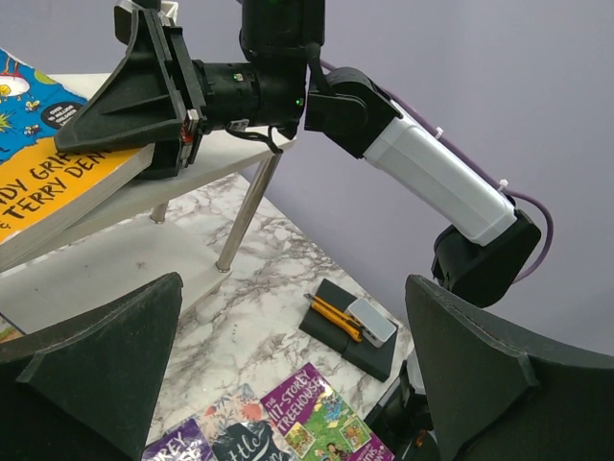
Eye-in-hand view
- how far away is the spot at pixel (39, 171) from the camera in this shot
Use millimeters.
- About 241 millimeters.
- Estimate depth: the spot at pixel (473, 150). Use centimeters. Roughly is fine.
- That's 78 centimeters.
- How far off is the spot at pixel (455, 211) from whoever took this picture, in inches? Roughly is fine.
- Its depth is about 16 inches.
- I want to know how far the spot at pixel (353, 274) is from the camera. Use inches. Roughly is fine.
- That's 40 inches.
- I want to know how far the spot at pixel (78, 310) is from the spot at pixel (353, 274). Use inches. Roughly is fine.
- I'd say 26 inches.
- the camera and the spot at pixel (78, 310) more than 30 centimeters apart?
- Yep
